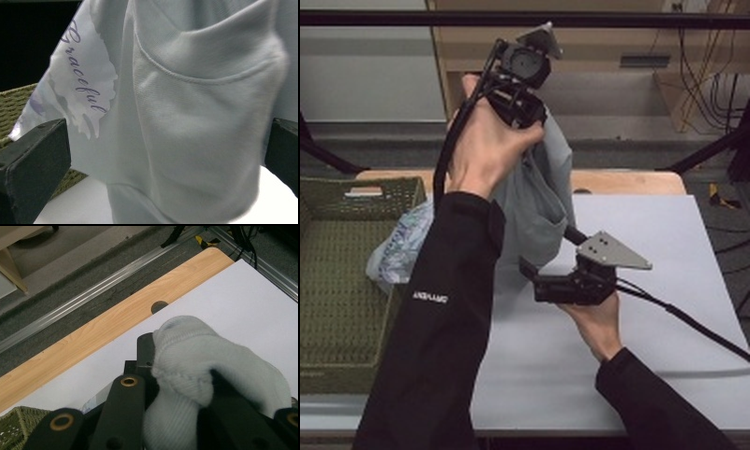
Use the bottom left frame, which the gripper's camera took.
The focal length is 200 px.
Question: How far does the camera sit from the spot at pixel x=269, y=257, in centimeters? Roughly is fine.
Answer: 132 centimeters.

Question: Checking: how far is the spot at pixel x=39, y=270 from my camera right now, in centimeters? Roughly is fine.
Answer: 140 centimeters.

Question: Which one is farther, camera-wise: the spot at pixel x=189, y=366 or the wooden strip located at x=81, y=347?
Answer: The wooden strip located at x=81, y=347.

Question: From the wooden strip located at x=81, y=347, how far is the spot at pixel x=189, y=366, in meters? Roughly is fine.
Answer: 0.48 meters.

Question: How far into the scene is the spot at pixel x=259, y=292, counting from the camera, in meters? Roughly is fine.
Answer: 0.50 meters.

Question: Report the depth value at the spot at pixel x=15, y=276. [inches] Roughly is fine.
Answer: 51 inches.

